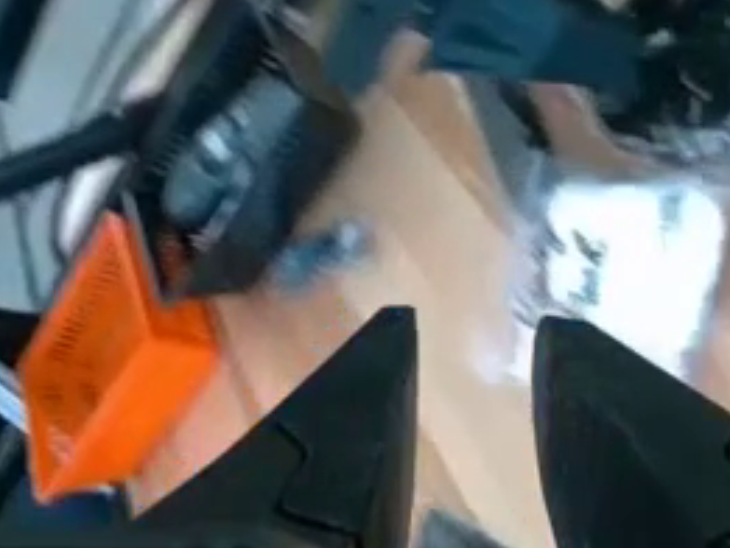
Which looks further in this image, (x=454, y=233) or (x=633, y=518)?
(x=454, y=233)

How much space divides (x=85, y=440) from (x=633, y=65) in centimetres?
38.6

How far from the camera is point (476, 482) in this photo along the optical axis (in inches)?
15.14

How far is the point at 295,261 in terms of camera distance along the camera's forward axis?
50.4cm

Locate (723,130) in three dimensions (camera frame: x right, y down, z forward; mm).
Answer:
(126, -51, 312)

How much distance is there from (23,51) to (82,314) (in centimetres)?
41.1

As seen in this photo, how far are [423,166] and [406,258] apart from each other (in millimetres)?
46

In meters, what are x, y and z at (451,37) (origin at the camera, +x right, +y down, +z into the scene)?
(0.030, -0.082, 0.305)

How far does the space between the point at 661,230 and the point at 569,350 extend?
9.56 inches

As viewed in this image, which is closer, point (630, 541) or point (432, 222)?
point (630, 541)

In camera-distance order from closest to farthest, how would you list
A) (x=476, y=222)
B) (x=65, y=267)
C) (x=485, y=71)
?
(x=485, y=71) → (x=476, y=222) → (x=65, y=267)

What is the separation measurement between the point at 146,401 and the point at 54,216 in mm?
284

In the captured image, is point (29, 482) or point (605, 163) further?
point (29, 482)

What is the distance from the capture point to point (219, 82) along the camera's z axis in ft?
1.77

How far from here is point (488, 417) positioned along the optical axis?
0.39 metres

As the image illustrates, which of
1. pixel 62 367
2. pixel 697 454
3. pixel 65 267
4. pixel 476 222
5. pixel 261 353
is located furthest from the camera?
pixel 65 267

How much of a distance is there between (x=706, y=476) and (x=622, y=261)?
0.890ft

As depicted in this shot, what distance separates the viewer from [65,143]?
0.58 m

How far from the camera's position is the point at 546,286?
0.36 m

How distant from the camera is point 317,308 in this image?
1.607 ft

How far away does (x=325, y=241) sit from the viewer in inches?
18.89

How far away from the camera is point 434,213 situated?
0.43 metres

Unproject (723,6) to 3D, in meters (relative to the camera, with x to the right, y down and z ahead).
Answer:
(0.129, -0.096, 0.314)
